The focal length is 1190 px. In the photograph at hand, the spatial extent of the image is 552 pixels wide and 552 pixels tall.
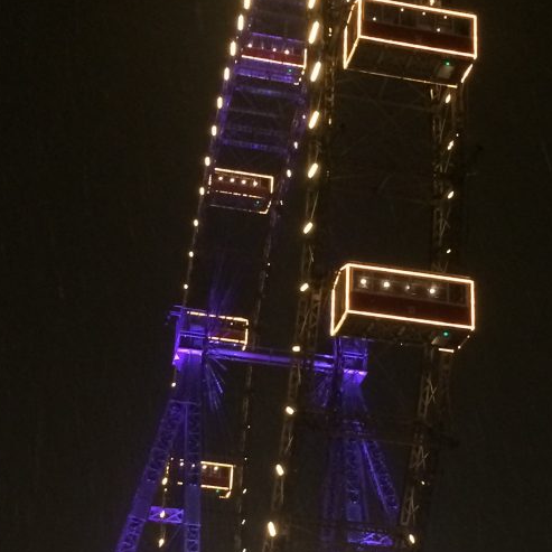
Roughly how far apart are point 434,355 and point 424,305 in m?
3.69

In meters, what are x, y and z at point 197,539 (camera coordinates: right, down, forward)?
(-2.59, 8.68, 39.03)

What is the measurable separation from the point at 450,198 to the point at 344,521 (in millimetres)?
9725

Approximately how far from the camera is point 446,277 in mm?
30631

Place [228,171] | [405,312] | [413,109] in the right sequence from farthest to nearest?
[228,171]
[413,109]
[405,312]

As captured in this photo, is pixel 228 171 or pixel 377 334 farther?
pixel 228 171

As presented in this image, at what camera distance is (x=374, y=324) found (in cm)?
3004

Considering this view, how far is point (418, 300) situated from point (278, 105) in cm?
1477

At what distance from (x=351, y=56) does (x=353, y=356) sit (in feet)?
33.2

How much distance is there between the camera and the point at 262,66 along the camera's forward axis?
4055 centimetres

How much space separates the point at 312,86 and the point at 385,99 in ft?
8.48

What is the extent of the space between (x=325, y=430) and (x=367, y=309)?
4.50m

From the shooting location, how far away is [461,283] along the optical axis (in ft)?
101

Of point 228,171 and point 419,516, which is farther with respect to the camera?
point 228,171

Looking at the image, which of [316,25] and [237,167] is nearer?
[316,25]

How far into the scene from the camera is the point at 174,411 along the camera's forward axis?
41.4 meters

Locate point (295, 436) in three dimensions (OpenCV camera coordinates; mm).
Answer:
(515, 4325, 32093)

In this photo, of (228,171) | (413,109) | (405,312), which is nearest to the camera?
(405,312)

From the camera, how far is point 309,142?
35.7 metres

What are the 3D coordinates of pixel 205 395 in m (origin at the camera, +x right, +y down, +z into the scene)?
(-2.51, 4.26, 42.32)

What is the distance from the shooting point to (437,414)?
3317cm

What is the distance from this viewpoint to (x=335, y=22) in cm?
3497

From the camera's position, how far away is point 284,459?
105 feet
